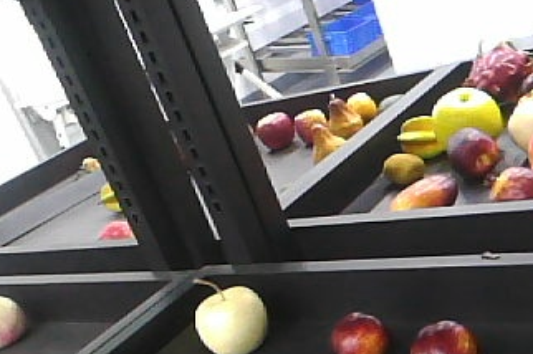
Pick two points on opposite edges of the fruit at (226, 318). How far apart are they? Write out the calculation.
Physical size ≈ 8.3 cm
Opposite edges: (194, 318), (267, 318)
Apparent size = 267 − 194 = 73 px
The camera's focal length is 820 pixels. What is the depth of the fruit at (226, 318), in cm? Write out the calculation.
Distance from the camera = focal length × physical size ÷ apparent size = 820 × 8.3 ÷ 73 = 93.2 cm
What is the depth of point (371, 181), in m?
1.355
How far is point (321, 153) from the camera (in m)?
1.467
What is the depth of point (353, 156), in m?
1.317
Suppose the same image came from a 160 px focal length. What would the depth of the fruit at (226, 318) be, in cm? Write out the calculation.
Distance from the camera = focal length × physical size ÷ apparent size = 160 × 8.3 ÷ 73 = 18.2 cm
